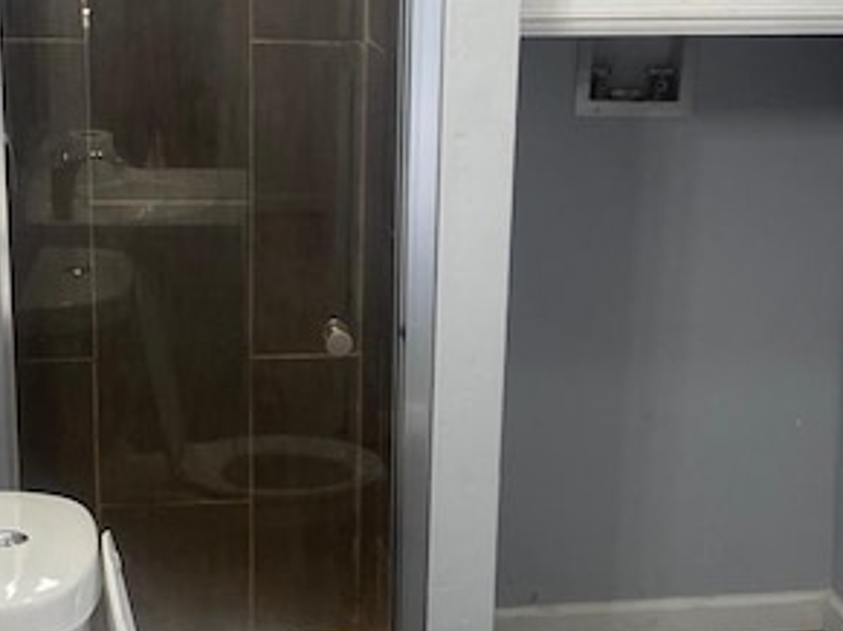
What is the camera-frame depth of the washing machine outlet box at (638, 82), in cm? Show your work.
Edge pixels: (576, 77), (687, 77)
True size across the line of sight ≈ 21.0 cm
Size in the image = 687 - 576 = 111 px
Focal length ≈ 1870 px
Distance from the camera = focal length * true size / size in the image = 1870 * 21.0 / 111 = 353.8 cm
